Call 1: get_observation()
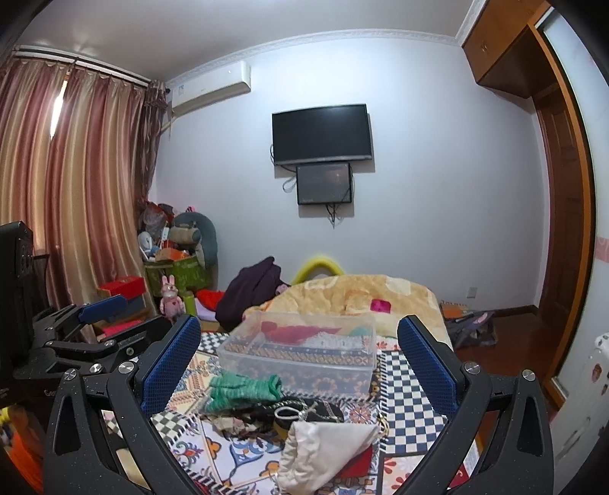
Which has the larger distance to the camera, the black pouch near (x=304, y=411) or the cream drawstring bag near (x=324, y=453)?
black pouch
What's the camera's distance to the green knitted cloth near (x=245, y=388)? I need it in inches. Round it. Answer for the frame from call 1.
11
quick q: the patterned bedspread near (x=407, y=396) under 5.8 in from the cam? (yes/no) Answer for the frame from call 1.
No.
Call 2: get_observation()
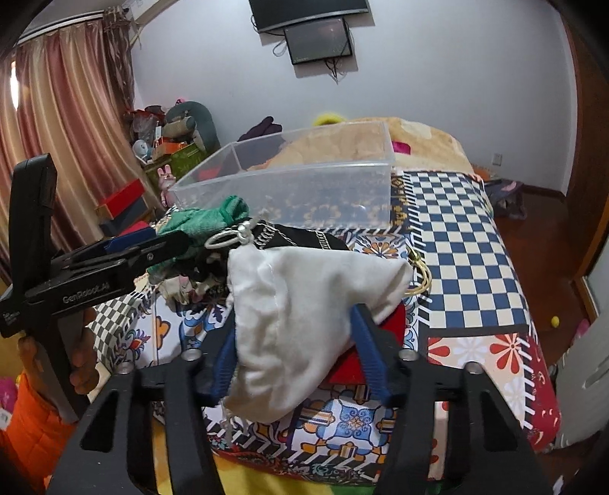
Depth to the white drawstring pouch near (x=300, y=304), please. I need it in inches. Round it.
4
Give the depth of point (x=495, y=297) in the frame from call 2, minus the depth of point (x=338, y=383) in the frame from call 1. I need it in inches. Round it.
-7
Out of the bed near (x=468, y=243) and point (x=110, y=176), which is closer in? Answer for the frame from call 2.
bed near (x=468, y=243)
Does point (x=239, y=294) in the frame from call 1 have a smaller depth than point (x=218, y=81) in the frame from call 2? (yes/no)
Yes.
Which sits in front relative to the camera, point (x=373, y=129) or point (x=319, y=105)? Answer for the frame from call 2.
point (x=373, y=129)
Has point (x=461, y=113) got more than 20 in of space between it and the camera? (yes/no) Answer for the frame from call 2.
Yes.
